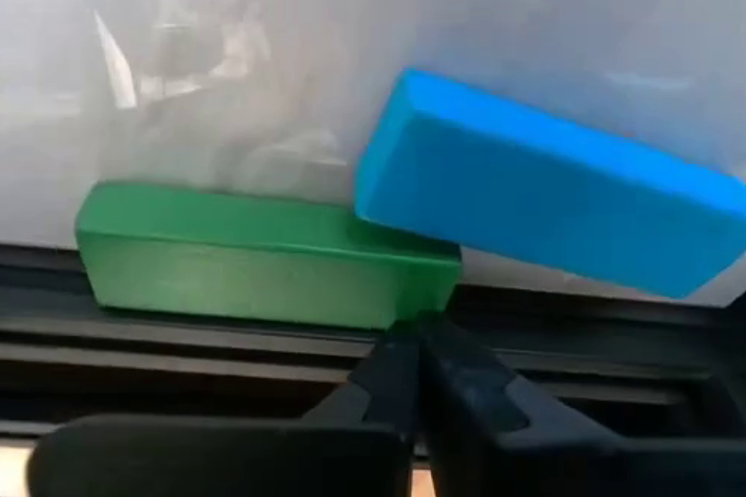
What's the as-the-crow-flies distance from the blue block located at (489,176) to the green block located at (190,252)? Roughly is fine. Roughly 5cm.
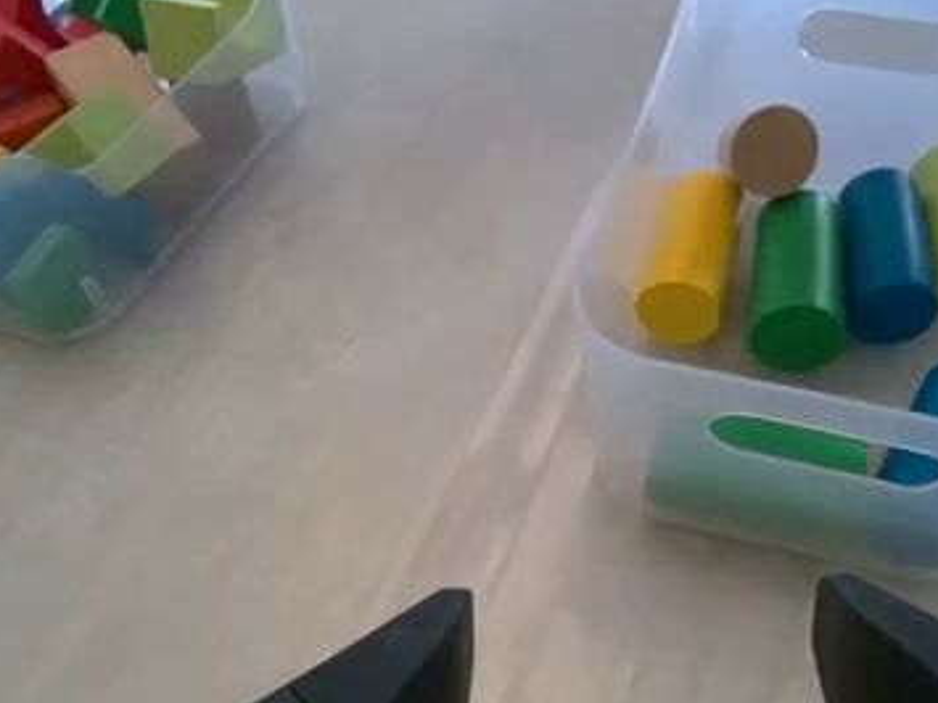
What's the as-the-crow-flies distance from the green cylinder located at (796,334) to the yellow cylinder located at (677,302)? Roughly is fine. Roughly 4cm.
